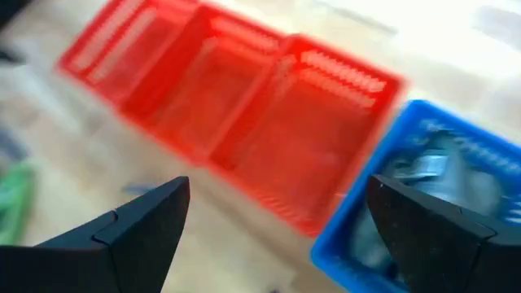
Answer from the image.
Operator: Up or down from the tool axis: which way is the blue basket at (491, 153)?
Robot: It's down in the gripper's frame.
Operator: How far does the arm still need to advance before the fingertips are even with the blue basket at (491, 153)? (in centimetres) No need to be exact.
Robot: Approximately 9cm.
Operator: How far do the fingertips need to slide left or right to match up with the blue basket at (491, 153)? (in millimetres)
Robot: 166mm to the right, approximately.
